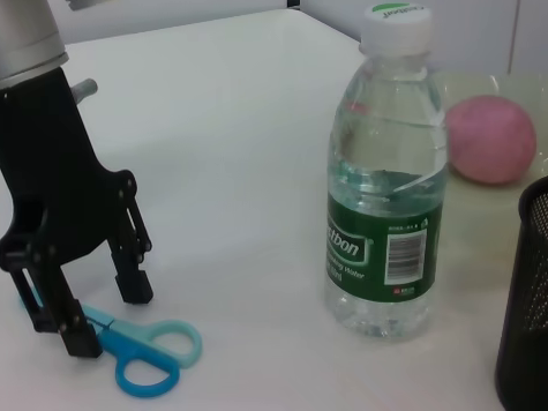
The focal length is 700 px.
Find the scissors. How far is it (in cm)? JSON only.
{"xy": [130, 342], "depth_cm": 38.7}
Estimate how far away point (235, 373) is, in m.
0.37
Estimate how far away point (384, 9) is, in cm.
32.7
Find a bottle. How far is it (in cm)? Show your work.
Pixel: (387, 171)
Edge pixels: (328, 169), (446, 171)
Apparent size = √((446 − 328)² + (171 − 169)²) = 118 px
True size ≈ 5.8 cm
Depth = focal length × true size / apparent size = 700 × 5.8 / 118 = 34.4 cm
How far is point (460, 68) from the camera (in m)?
0.67
